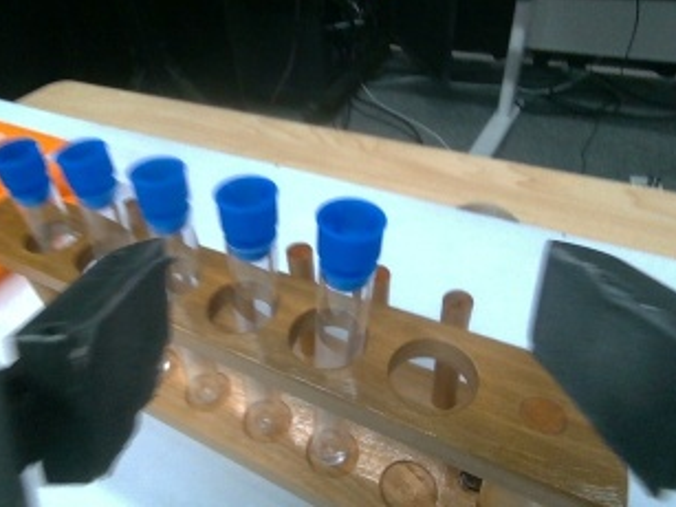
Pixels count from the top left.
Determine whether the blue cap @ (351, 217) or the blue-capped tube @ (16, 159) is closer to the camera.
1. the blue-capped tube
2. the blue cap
2
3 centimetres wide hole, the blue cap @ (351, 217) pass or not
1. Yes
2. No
1
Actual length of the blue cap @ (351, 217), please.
2.2 centimetres
